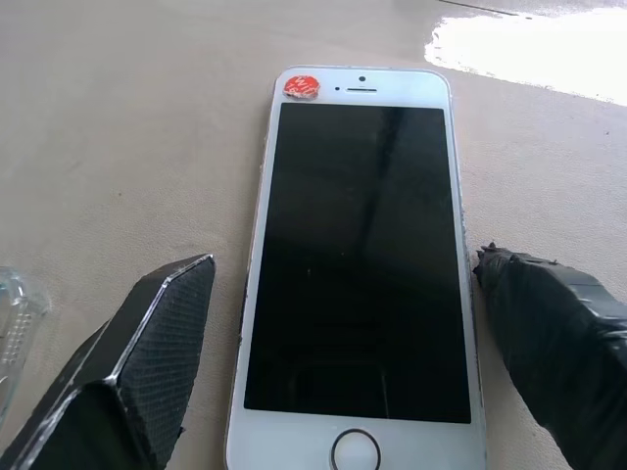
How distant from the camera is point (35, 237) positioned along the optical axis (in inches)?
4.38

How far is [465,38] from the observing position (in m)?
0.141

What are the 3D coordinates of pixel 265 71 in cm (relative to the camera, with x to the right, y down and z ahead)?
(-1.5, -5.7, 13.6)

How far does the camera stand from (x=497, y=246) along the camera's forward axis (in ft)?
0.343

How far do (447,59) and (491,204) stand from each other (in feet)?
0.195

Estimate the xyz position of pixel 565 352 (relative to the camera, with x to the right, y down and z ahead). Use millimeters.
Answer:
(43, 20, 64)

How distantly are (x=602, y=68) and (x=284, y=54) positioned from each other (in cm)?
11.2

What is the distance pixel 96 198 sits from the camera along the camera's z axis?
11.6cm

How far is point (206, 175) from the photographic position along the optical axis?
0.118 m

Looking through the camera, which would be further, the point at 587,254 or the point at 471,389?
the point at 587,254

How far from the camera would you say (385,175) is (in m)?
0.110

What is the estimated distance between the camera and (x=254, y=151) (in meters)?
0.121

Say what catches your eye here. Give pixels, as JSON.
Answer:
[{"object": "phone", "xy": [360, 263]}]

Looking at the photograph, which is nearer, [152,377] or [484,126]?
[152,377]

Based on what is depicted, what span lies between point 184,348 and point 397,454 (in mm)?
49

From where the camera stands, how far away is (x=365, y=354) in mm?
88

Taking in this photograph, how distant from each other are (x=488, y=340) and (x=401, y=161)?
0.053 m
